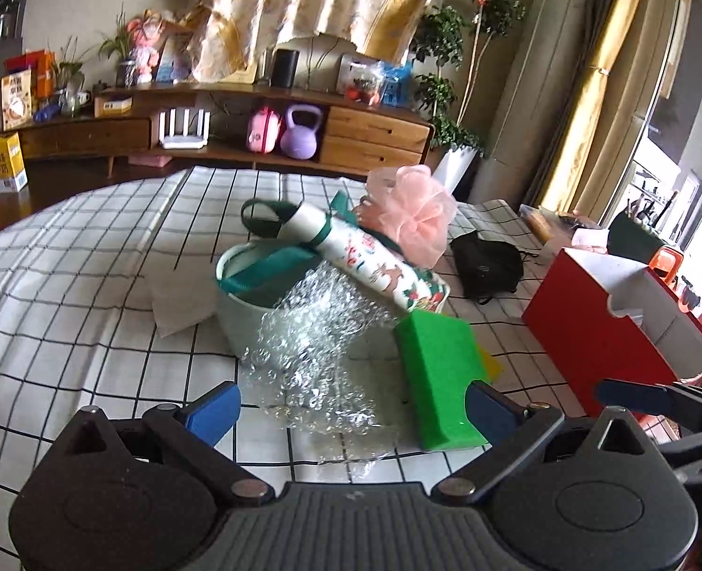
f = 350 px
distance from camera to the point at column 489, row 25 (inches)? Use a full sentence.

The distance from the camera to the point at column 489, row 25 is 51.4 inches.

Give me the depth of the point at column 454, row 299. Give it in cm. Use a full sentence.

From the lens, the point at column 454, row 299 is about 40.3 centimeters away.

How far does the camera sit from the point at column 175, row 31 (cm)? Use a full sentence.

The point at column 175, row 31 sits 128.2 centimeters from the camera.

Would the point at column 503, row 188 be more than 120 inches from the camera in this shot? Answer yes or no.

No.

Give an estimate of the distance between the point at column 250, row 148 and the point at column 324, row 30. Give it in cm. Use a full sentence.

The actual distance between the point at column 250, row 148 and the point at column 324, row 30 is close to 69.7 centimeters.

